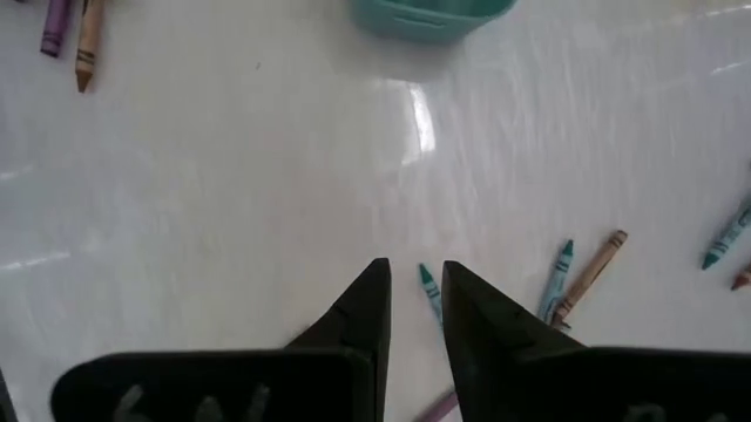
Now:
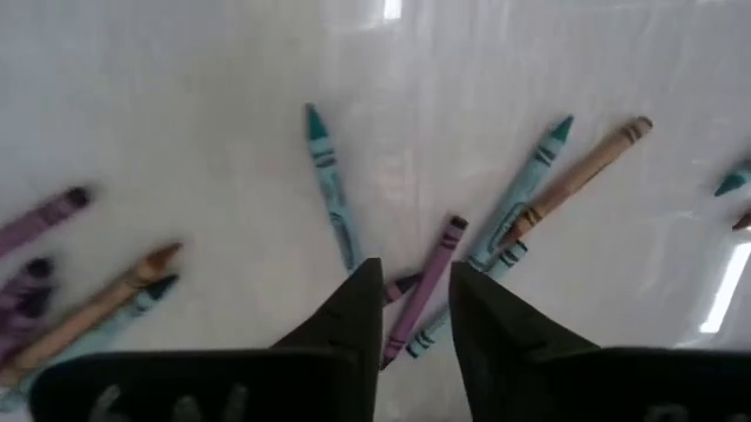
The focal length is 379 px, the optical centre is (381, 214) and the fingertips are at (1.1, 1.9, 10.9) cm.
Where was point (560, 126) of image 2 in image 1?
[566, 246]
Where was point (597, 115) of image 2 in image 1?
[590, 235]
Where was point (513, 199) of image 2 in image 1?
[549, 297]
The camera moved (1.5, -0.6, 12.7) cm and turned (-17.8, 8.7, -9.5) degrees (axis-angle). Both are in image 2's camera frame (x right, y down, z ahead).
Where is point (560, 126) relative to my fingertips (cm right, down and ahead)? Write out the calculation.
Match in image 1: (566, 246)
Lens distortion: small
Without the rotation = (566, 246) rotated by (17.8, -8.7, 9.5) degrees = (503, 153)
Parallax in x = 503 − 560 = -57 px
Pixels from centre = 503 − 381 = 122 px
Depth = (focal length × move right − pixels from centre × move ahead) / parallax = (379 × 1.5 − 122 × 12.7) / (-57) = (568.5 − 1549.4) / (-57) = -980.9 / (-57) = 17.2 cm
Right of the camera = (x − centre x) × depth / focal length = (560 − 381) × 17.2 / 379 = 8.1 cm
Down from the camera = (y − centre y) × depth / focal length = (126 − 214) × 17.2 / 379 = -4.0 cm
From the fingertips = (right, down, depth) − fingertips = (8.1, -4.0, 17.2) − (1.1, 1.9, 10.9) = (7.0, -5.9, 6.3) cm
Between the fingers? no
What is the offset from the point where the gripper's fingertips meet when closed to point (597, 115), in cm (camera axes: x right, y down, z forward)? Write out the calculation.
Match in image 1: (590, 235)
Lens distortion: small
Without the rotation = (590, 235) rotated by (17.8, -8.7, 9.5) degrees = (527, 147)
Parallax in x = 527 − 597 = -70 px
Pixels from centre = 527 − 381 = 146 px
Depth = (focal length × move right − pixels from centre × move ahead) / parallax = (379 × 1.5 − 146 × 12.7) / (-70) = (568.5 − 1854.2) / (-70) = -1285.7 / (-70) = 18.4 cm
Right of the camera = (x − centre x) × depth / focal length = (597 − 381) × 18.4 / 379 = 10.5 cm
Down from the camera = (y − centre y) × depth / focal length = (115 − 214) × 18.4 / 379 = -4.8 cm
From the fingertips = (right, down, depth) − fingertips = (10.5, -4.8, 18.4) − (1.1, 1.9, 10.9) = (9.4, -6.7, 7.5) cm
Between the fingers? no
